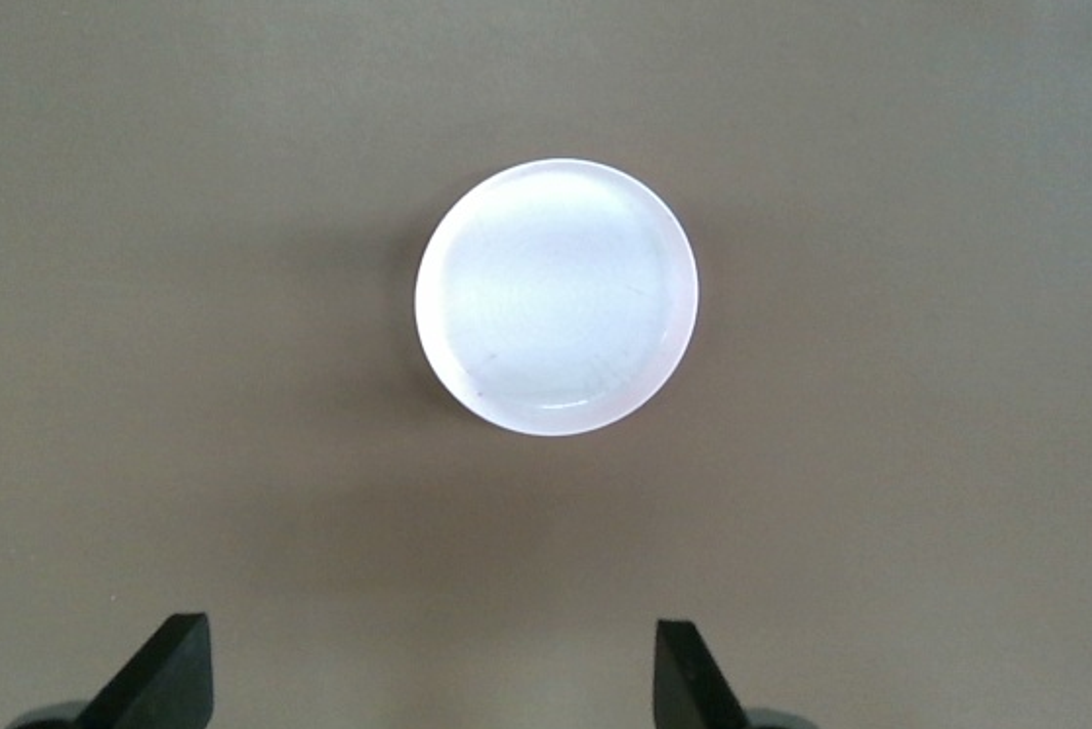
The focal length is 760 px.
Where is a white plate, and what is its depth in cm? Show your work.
Pixel: (557, 296)
Edges: (415, 298), (698, 298)
Span in pixels = 698 - 415 = 283 px
Actual span ~ 18.7 cm
Depth = focal length * actual span / span in pixels = 760 * 18.7 / 283 = 50.2 cm
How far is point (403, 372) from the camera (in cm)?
52.4
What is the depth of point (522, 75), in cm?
46.8
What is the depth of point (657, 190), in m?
0.494
